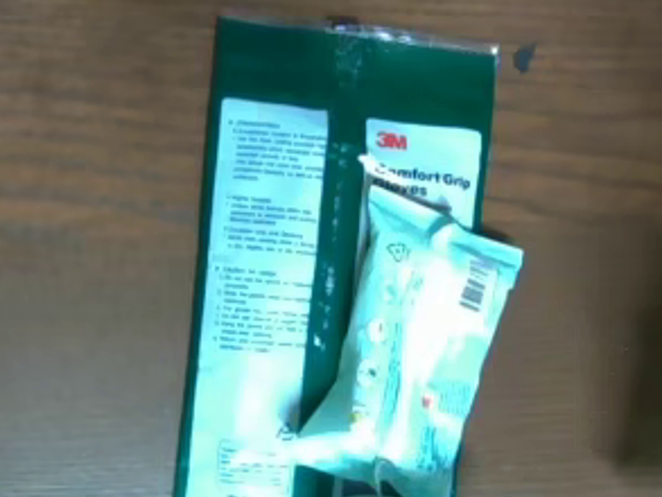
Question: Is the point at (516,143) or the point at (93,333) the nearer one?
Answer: point at (93,333)

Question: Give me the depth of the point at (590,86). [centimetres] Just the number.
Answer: 40.6

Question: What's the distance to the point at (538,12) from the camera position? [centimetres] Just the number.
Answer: 40.1

